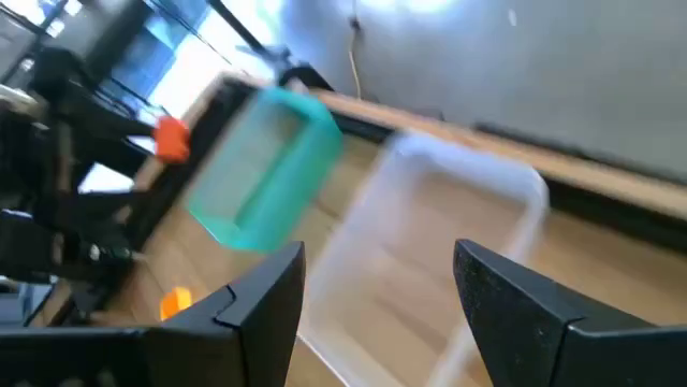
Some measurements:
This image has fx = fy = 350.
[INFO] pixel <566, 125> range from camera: 115.1 centimeters
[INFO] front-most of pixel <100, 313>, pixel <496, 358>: Pixel <496, 358>
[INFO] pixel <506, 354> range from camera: 7.7 centimeters
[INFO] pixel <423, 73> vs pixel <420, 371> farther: Pixel <423, 73>
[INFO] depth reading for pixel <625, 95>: 109.6 centimeters
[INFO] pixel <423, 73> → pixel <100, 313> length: 147.2 centimeters
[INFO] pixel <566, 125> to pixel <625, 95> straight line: 18.5 centimeters
